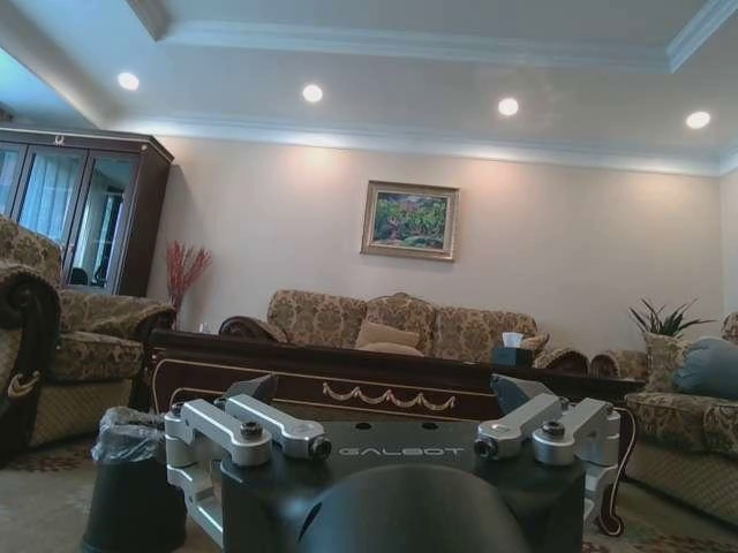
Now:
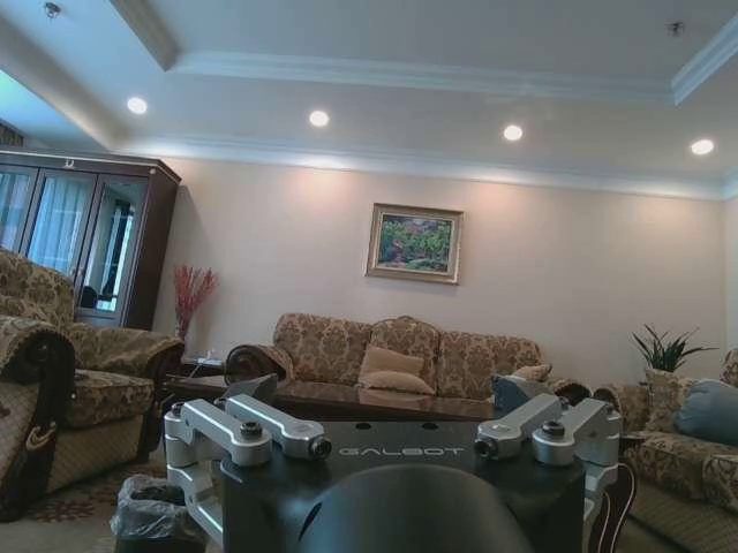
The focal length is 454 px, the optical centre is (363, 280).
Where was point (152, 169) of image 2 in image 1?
[144, 145]
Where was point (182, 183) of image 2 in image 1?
[175, 162]
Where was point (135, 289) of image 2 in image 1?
[126, 264]
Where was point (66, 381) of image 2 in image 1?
[50, 330]
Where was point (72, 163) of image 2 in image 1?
[61, 139]
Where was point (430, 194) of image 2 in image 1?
[426, 171]
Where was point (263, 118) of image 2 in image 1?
[256, 93]
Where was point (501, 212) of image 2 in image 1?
[496, 189]
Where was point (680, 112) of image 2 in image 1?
[677, 81]
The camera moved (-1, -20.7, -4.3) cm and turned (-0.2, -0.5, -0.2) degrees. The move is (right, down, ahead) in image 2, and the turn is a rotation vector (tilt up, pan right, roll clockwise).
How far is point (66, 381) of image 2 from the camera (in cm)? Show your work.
In image 1: (50, 330)
Lens distortion: small
With the camera's turn undone = (50, 330) rotated by (0.2, 0.5, 0.2) degrees = (56, 327)
Shift in y = 327 − 381 = -54 px
Pixels from centre = 327 − 280 = 47 px
Depth = (focal length × move down − pixels from centre × move ahead) ÷ shift = (454 × (-20.7) − 47 × (-4.3)) ÷ (-54) = (-9397.8 − (-202.1)) ÷ (-54) = -9195.7 ÷ (-54) = 170.3 cm
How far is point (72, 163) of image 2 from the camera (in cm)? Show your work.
In image 1: (61, 139)
Lens distortion: small
With the camera's turn undone = (61, 139) rotated by (0.2, 0.5, 0.2) degrees = (67, 137)
Shift in y = 137 − 163 = -26 px
Pixels from centre = 137 − 280 = -143 px
Depth = (focal length × move down − pixels from centre × move ahead) ÷ shift = (454 × (-20.7) − (-143) × (-4.3)) ÷ (-26) = (-9397.8 − 614.9) ÷ (-26) = -10012.7 ÷ (-26) = 385.1 cm
